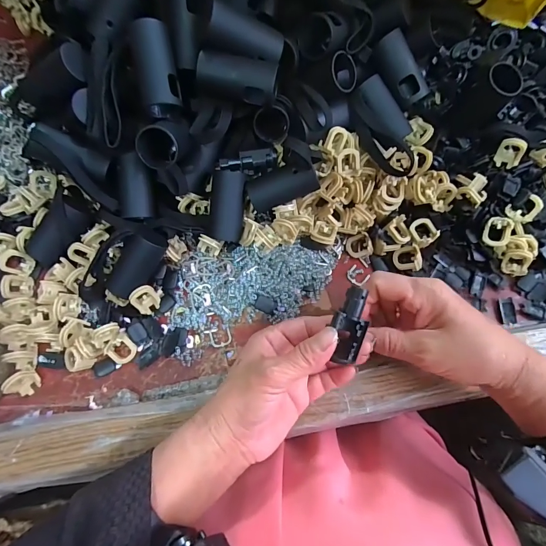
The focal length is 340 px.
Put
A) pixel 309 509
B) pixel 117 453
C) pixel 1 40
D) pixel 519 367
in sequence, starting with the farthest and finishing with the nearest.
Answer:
pixel 1 40 → pixel 117 453 → pixel 309 509 → pixel 519 367

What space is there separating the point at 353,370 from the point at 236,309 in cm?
11.7

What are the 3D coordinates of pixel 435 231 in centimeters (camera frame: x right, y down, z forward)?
(15.1, -3.9, 31.4)

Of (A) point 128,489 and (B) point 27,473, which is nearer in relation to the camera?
(A) point 128,489

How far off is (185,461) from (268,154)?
0.252 m

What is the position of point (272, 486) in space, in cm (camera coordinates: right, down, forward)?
(-0.1, 16.8, 26.6)

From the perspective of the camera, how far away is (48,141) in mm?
278

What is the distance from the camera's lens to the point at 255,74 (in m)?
0.257

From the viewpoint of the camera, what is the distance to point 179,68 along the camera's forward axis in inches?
10.76

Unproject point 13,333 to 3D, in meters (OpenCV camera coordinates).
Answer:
(-0.227, 0.053, 0.297)

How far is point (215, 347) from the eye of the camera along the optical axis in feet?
1.010

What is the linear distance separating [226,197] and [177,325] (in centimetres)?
12.5

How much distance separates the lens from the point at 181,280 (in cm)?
32.4

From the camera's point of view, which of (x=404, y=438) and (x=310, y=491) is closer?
(x=310, y=491)

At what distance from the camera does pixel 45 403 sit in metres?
0.291

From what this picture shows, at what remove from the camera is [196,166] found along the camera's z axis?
31.3cm

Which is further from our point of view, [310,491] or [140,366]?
[140,366]

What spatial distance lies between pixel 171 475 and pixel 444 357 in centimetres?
18.7

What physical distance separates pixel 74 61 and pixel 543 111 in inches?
17.32

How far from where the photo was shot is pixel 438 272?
322 millimetres

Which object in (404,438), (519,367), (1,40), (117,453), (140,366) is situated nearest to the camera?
(519,367)

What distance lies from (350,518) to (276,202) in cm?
24.5

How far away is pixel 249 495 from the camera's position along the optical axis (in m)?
0.263
